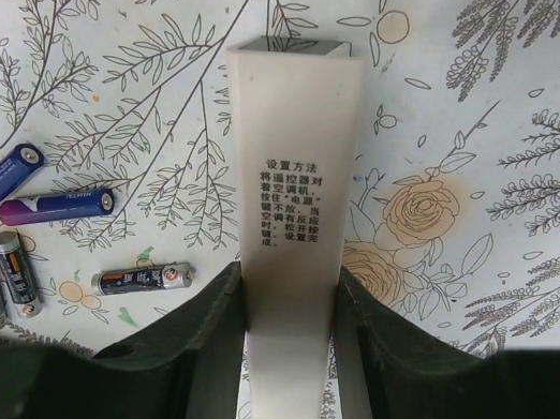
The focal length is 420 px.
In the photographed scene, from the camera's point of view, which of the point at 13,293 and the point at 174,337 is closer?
the point at 174,337

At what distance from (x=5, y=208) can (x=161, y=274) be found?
63 mm

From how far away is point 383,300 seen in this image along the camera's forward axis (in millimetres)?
177

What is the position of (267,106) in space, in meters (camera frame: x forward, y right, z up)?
(0.090, -0.003, 0.022)

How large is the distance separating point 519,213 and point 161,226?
13.5 centimetres

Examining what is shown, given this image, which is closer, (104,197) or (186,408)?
(186,408)

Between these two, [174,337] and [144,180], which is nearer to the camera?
[174,337]

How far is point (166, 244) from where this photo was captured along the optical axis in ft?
0.567

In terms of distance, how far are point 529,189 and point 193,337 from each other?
124 millimetres

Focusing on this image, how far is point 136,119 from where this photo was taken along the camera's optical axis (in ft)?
0.476

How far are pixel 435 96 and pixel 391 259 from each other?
65 mm

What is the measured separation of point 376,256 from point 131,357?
115 mm

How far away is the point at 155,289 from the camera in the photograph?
0.576ft

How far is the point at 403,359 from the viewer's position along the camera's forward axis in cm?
6.6

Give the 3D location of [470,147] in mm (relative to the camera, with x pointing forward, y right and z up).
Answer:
(137, 63, 21)

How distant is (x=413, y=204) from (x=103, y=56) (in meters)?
0.115

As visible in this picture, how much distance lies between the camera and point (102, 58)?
13.5 cm

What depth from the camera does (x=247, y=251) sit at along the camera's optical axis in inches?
4.56

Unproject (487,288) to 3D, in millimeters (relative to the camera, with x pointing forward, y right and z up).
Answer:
(168, 85, -32)

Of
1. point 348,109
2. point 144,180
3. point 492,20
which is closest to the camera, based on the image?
point 348,109

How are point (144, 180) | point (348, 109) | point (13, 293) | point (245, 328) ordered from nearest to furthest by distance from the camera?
point (348, 109) < point (245, 328) < point (144, 180) < point (13, 293)

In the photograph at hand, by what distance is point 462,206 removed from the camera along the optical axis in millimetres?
149

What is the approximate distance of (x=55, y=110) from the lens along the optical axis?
147mm
